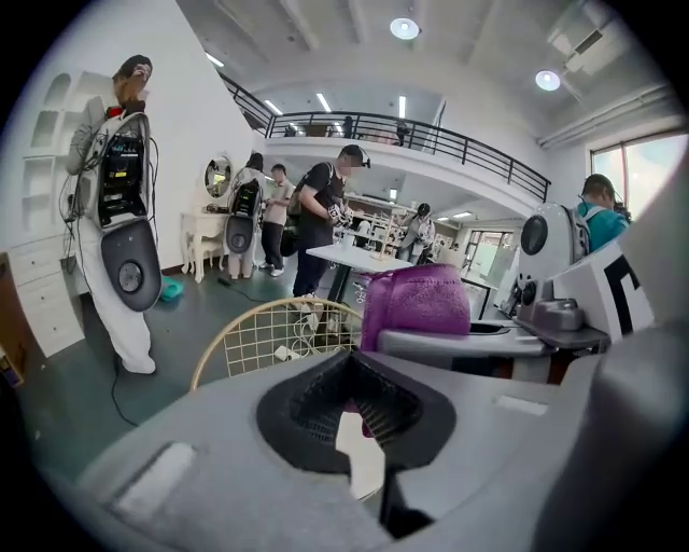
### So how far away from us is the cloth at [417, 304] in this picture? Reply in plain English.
The cloth at [417, 304] has a depth from the camera of 11.4 cm.

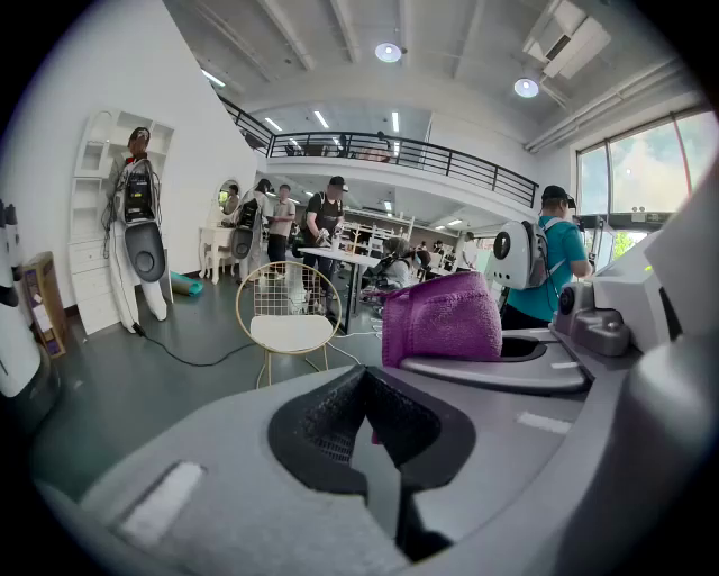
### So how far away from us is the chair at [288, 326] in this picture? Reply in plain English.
The chair at [288, 326] has a depth from the camera of 80.7 cm.

